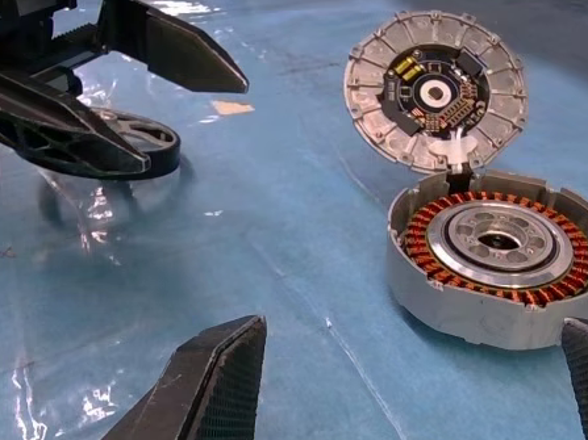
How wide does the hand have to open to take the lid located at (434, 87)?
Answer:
Around 0.087 meters
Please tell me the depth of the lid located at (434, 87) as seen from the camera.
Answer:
Around 0.251 meters
